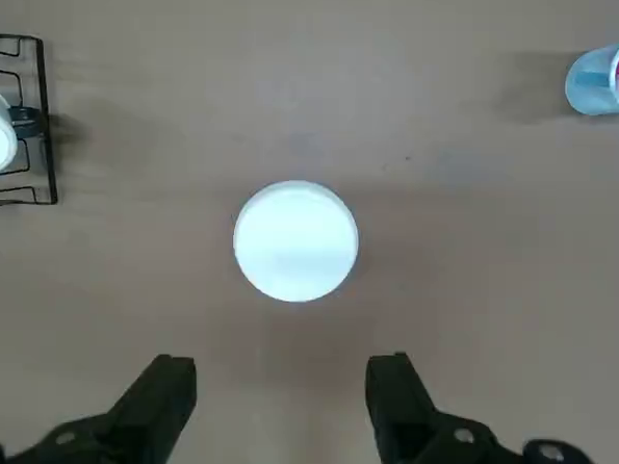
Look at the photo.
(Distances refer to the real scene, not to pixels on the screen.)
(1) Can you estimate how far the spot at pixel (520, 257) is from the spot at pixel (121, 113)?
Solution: Best guess: 61.0 centimetres.
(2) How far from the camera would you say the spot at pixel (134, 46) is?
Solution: 53.8 centimetres from the camera.
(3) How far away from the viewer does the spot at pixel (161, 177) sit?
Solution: The camera is 57.9 centimetres from the spot at pixel (161, 177).
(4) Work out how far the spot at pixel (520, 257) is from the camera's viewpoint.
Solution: Maybe 59.1 centimetres.
